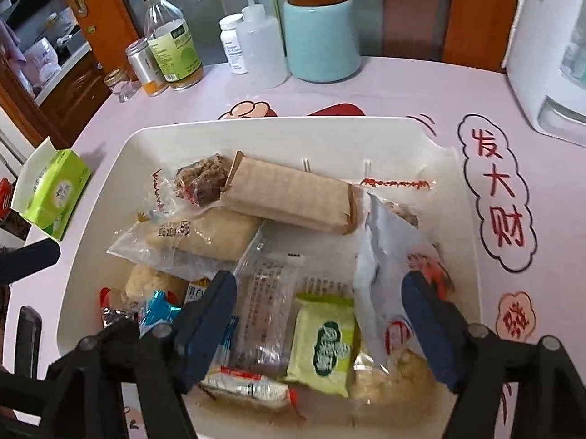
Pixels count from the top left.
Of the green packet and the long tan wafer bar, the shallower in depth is the green packet.
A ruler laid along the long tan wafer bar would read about 11.6 cm.
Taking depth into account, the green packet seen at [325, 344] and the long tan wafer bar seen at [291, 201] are 12.6 cm apart.
